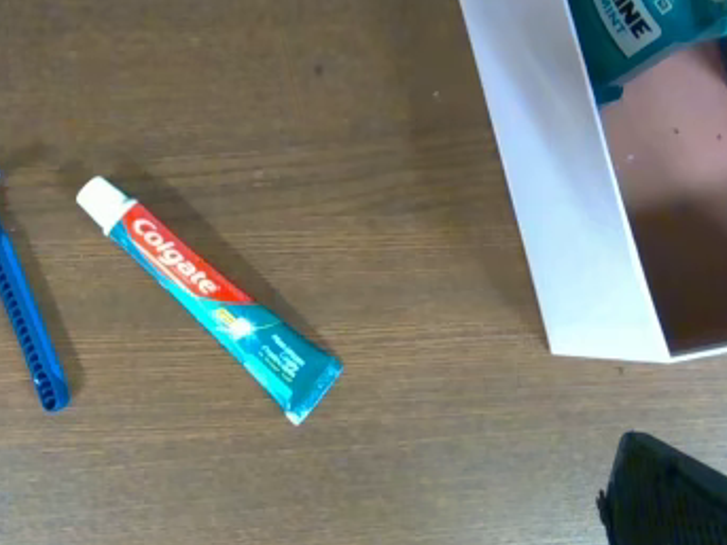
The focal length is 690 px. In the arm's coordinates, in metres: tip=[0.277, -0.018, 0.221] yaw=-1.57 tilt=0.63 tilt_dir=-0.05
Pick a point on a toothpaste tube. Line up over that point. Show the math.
Toothpaste tube: at (291, 367)
Where the gripper would land: (258, 386)
Gap right in the image ≈ 0.015 m
Gap up in the image ≈ 0.009 m
Image right, in the arm's axes = (cos(yaw), sin(yaw)) = (cos(-1.57), sin(-1.57)) = (0.001, -1.000)
Image up, in the arm's axes = (-sin(yaw), cos(yaw)) = (1.000, 0.001)
Move = gap right × image right + gap up × image up = 0.015 × (0.001, -1.000) + 0.009 × (1.000, 0.001) = (0.009, -0.015) m
Target = tip + move = (0.277, -0.018) + (0.009, -0.015) = (0.286, -0.033) m
Distance to move = √(0.009² + (-0.015)²) = 0.017 m
Lined up to begin with (within 0.02 m)? 0.017 < 0.02, so yes
